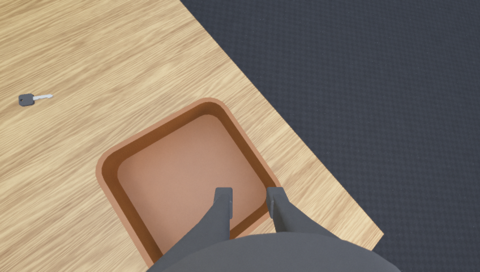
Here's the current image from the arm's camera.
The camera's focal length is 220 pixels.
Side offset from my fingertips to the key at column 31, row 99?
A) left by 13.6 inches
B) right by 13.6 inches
A
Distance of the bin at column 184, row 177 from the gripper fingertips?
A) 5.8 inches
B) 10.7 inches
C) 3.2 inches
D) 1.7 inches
B
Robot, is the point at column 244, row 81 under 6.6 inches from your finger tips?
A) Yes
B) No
B
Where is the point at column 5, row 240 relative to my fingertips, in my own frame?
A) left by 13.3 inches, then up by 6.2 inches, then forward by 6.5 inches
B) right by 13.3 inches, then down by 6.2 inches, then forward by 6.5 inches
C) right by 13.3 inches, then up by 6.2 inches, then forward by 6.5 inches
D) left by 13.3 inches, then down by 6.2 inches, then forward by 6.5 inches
D
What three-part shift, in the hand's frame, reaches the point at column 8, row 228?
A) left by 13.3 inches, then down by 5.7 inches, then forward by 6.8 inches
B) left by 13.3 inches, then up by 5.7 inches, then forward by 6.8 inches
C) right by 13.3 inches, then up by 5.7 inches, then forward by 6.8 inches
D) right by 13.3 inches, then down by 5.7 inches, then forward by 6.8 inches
A
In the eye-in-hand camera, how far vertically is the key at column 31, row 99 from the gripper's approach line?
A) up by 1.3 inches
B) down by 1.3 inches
A
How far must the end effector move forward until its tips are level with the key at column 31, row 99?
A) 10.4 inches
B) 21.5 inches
A
